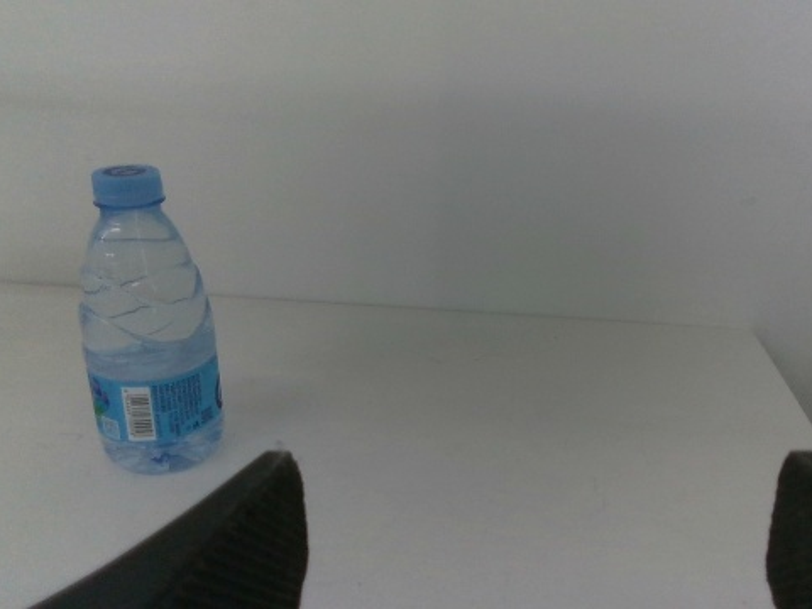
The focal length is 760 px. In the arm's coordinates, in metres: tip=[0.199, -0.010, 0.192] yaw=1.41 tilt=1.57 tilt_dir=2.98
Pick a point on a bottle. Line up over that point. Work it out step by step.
Bottle: pixel (144, 312)
Spot straight below the gripper: below the image
Error right in the image ≈ -0.184 m
Error up in the image ≈ 0.264 m
Image right, in the arm's axes = (cos(yaw), sin(yaw)) = (cos(1.41), sin(1.41)) = (0.160, 0.987)
Image up, in the arm's axes = (-sin(yaw), cos(yaw)) = (-0.987, 0.160)
Move = error right × image right + error up × image up = -0.184 × (0.160, 0.987) + 0.264 × (-0.987, 0.160) = (-0.290, -0.139) m
Goal = tip + move = (0.199, -0.010) + (-0.290, -0.139) = (-0.091, -0.149) m
Distance to move = √((-0.290)² + (-0.139)²) = 0.322 m
Already lined up (within 0.02 m)? 0.322 ≥ 0.02, so no
